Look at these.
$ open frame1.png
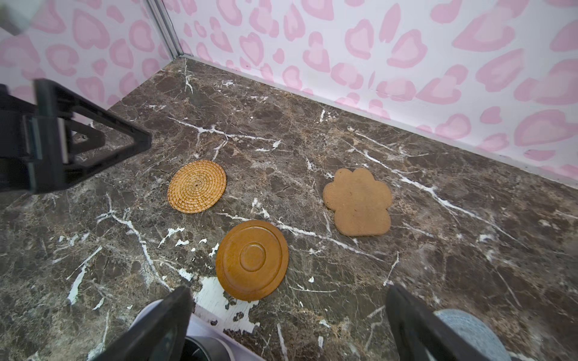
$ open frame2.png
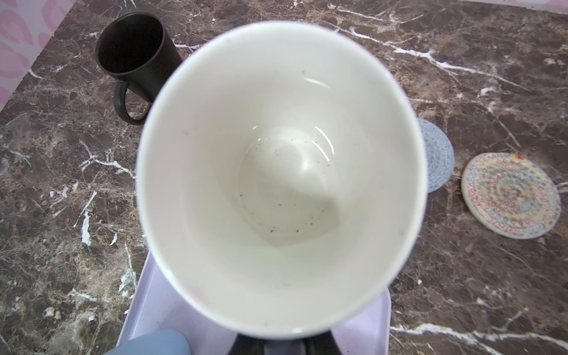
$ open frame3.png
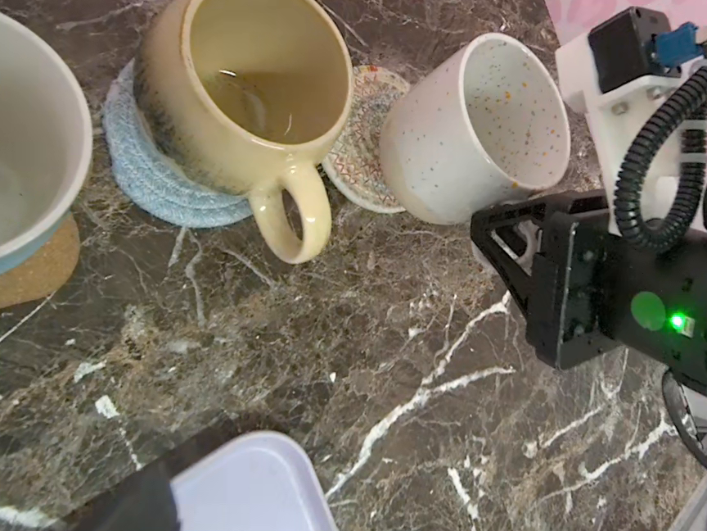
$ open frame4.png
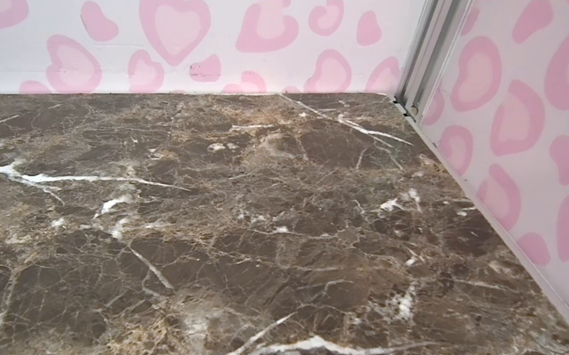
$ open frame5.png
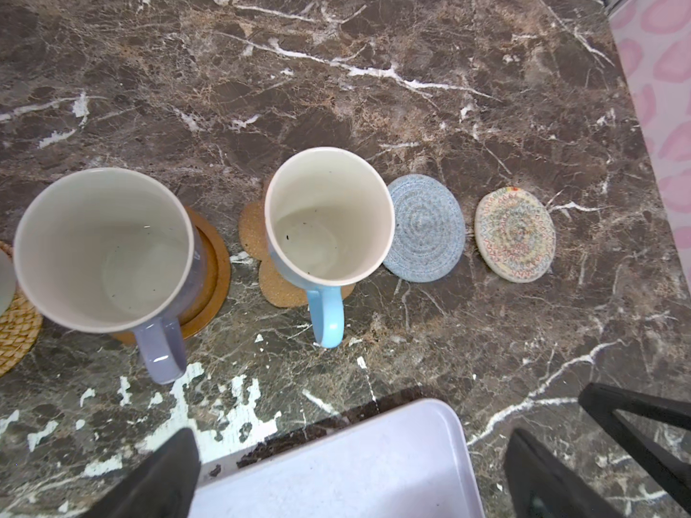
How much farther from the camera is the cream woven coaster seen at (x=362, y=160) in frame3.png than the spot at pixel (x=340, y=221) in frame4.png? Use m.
0.11 meters

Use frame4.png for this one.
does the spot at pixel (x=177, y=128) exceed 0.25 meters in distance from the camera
yep

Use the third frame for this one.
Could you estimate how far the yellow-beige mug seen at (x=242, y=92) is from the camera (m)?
0.35 meters

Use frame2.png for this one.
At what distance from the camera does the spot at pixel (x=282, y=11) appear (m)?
0.38 meters

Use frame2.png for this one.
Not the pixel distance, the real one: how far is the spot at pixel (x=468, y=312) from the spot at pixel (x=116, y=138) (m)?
0.55 meters

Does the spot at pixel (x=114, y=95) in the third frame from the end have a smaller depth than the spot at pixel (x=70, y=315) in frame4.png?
nope

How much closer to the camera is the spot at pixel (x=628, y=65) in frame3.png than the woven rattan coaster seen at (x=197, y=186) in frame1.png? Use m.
0.16 meters

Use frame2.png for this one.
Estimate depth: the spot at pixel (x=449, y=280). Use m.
0.24 meters

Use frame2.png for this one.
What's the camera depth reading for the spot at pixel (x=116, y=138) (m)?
0.34 meters

